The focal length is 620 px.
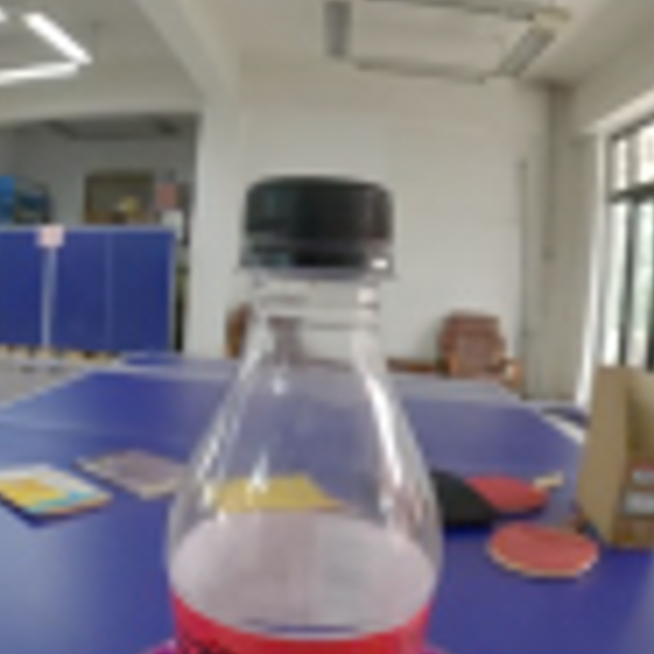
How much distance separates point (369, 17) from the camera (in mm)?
5129

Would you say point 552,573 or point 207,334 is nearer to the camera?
point 552,573

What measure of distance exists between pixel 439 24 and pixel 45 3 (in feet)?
11.800

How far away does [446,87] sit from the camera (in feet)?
21.115

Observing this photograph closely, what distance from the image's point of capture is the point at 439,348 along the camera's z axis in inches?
258.54

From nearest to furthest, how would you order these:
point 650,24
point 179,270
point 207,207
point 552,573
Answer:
point 552,573 < point 650,24 < point 207,207 < point 179,270

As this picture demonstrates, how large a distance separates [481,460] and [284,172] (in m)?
5.639

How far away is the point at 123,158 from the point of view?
8727 millimetres

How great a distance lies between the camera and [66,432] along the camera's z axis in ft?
4.078

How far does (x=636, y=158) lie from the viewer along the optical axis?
17.742 ft

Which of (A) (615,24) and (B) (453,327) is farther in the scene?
(B) (453,327)

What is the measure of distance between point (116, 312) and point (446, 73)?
4222 mm

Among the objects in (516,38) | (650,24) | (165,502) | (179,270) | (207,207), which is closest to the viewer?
(165,502)

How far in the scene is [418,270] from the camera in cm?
657.2

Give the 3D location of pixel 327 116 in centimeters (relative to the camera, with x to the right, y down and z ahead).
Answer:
(1.8, -231.6, 646.1)

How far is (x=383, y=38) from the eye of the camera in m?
5.524

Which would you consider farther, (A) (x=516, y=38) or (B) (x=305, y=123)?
(B) (x=305, y=123)

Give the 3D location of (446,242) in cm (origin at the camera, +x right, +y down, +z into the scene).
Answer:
(129.2, -93.1, 655.2)

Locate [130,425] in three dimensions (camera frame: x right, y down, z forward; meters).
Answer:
(-0.455, 0.221, 1.360)

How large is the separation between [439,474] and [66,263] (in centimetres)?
627.8

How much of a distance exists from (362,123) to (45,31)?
344.0 centimetres

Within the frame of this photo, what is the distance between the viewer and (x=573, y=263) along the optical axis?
6.354 meters

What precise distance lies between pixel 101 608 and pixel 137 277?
6.207 m
